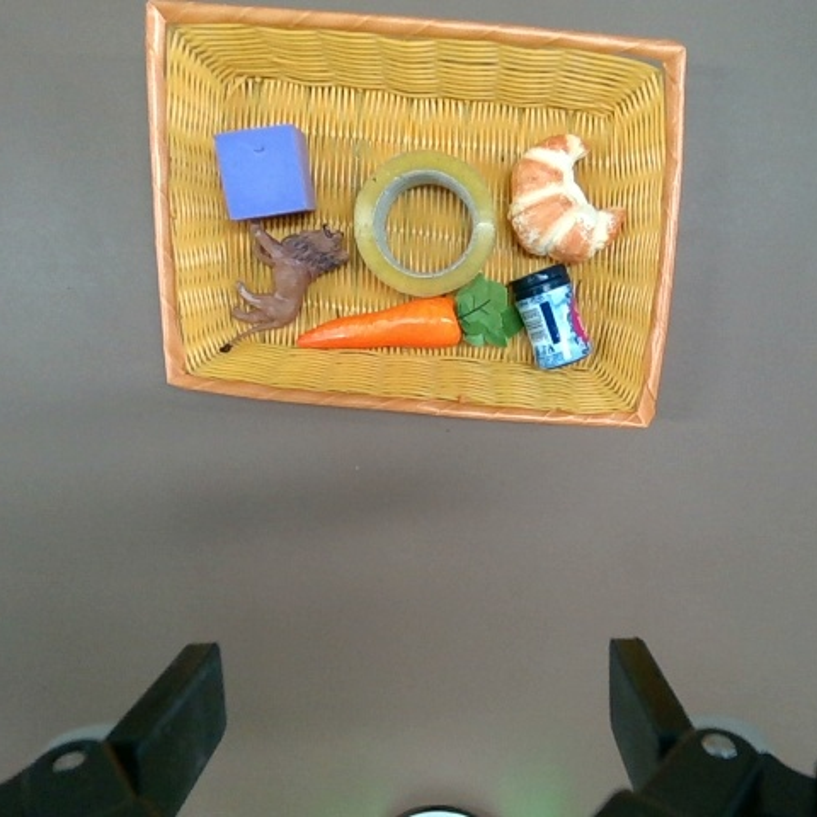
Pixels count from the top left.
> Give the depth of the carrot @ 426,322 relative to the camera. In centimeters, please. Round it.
~54 centimeters
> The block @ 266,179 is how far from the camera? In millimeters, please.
~493 millimeters
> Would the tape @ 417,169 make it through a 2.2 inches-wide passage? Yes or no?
no
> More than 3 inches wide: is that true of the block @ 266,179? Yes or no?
no
